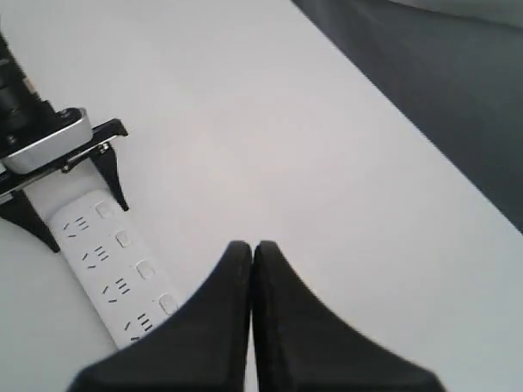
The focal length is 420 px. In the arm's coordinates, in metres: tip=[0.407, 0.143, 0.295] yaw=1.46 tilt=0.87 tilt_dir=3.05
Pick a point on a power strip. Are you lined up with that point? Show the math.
Power strip: at (130, 290)
Spot straight below the gripper: (247, 379)
Offset right in the picture ≈ -0.111 m
Offset up in the picture ≈ 0.072 m
Picture right, in the arm's axes = (cos(yaw), sin(yaw)) = (cos(1.46), sin(1.46)) = (0.111, 0.994)
Picture up, in the arm's axes = (-sin(yaw), cos(yaw)) = (-0.994, 0.111)
Move = offset right · picture right + offset up · picture up = -0.111 · (0.111, 0.994) + 0.072 · (-0.994, 0.111) = (-0.084, -0.102) m
New position = tip + move = (0.407, 0.143) + (-0.084, -0.102) = (0.323, 0.041) m
Distance to move = √((-0.084)² + (-0.102)²) = 0.132 m
Lined up (within 0.02 m)? 0.132 ≥ 0.02, so no
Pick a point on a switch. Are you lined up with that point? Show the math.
Switch: at (145, 269)
Spot straight below the gripper: (247, 379)
Offset right in the picture ≈ -0.100 m
Offset up in the picture ≈ 0.094 m
Picture right, in the arm's axes = (cos(yaw), sin(yaw)) = (cos(1.46), sin(1.46)) = (0.111, 0.994)
Picture up, in the arm's axes = (-sin(yaw), cos(yaw)) = (-0.994, 0.111)
Move = offset right · picture right + offset up · picture up = -0.100 · (0.111, 0.994) + 0.094 · (-0.994, 0.111) = (-0.105, -0.089) m
New position = tip + move = (0.407, 0.143) + (-0.105, -0.089) = (0.302, 0.054) m
Distance to move = √((-0.105)² + (-0.089)²) = 0.138 m
Lined up (within 0.02 m)? 0.138 ≥ 0.02, so no
